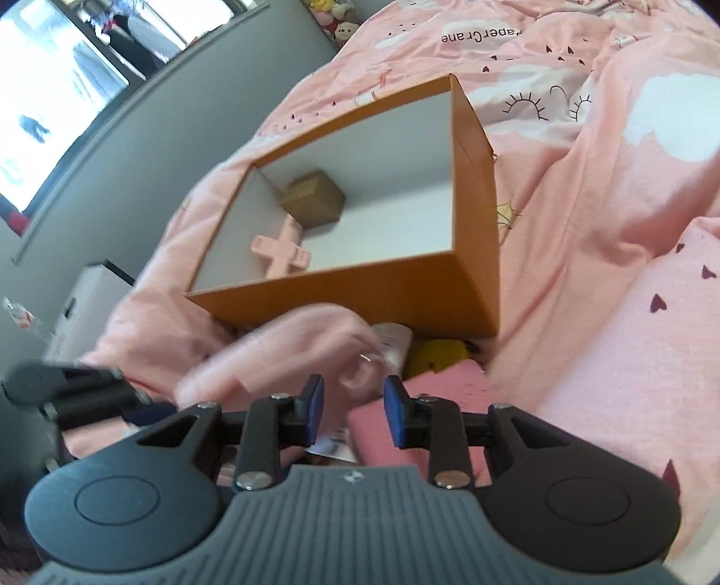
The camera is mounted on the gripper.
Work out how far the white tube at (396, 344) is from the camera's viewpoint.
About 0.260 meters.
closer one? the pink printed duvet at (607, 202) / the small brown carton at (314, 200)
The pink printed duvet.
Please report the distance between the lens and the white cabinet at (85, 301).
About 0.686 meters.
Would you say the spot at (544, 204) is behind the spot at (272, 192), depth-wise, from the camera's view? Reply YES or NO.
NO.
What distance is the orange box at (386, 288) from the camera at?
About 0.229 meters.
